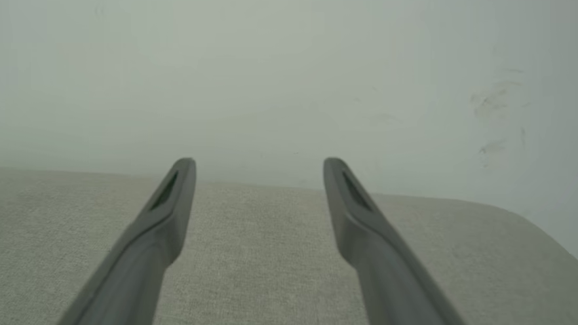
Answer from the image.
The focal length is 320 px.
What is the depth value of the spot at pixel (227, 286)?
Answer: ~11.6 inches
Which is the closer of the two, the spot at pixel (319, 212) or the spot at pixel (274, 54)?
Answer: the spot at pixel (319, 212)
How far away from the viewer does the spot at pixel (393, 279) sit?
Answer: ~2.8 inches
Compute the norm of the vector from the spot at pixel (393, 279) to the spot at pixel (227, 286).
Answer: ~10.0 inches
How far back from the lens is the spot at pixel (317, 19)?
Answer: ~21.9 inches
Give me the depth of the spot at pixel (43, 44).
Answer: ~22.7 inches
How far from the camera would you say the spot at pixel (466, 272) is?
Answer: ~13.7 inches
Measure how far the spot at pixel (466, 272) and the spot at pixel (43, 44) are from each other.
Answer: ~31.2 inches
